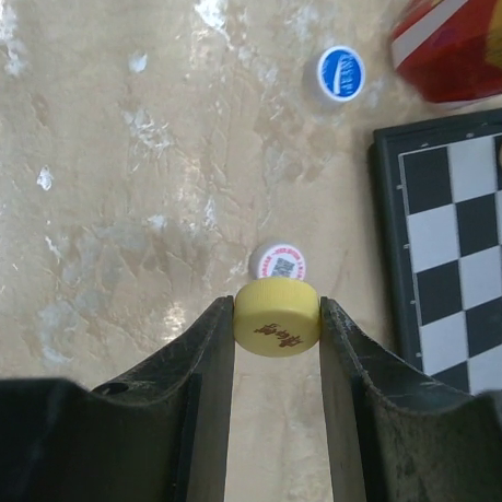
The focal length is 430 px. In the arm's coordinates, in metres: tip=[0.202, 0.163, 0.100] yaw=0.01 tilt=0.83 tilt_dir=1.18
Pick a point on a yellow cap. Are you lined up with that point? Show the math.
Yellow cap: pixel (276, 322)
Spot straight below the gripper: (277, 307)
Error right in the picture ≈ -0.007 m
Error up in the picture ≈ -0.001 m
Picture right, in the arm's axes = (cos(yaw), sin(yaw)) = (cos(0.01), sin(0.01)) = (1.000, 0.010)
Picture up, in the arm's axes = (-sin(yaw), cos(yaw)) = (-0.010, 1.000)
Move = error right * picture right + error up * picture up = -0.007 * (1.000, 0.010) + (-0.001) * (-0.010, 1.000) = (-0.007, -0.001) m
New position = tip + move = (0.202, 0.163) + (-0.007, -0.001) = (0.195, 0.162) m
Distance to move = sqrt((-0.007)^2 + (-0.001)^2) = 0.007 m
Lined up (within 0.02 m)? 0.007 < 0.02, so yes
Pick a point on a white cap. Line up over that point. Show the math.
White cap: pixel (279, 259)
Spot straight below the gripper: (277, 307)
Error right in the picture ≈ 0.035 m
Error up in the picture ≈ 0.004 m
Picture right, in the arm's axes = (cos(yaw), sin(yaw)) = (cos(0.01), sin(0.01)) = (1.000, 0.010)
Picture up, in the arm's axes = (-sin(yaw), cos(yaw)) = (-0.010, 1.000)
Move = error right * picture right + error up * picture up = 0.035 * (1.000, 0.010) + 0.004 * (-0.010, 1.000) = (0.035, 0.004) m
New position = tip + move = (0.202, 0.163) + (0.035, 0.004) = (0.237, 0.167) m
Distance to move = sqrt(0.035^2 + 0.004^2) = 0.035 m
Lined up already (within 0.02 m)? 0.035 >= 0.02, so no
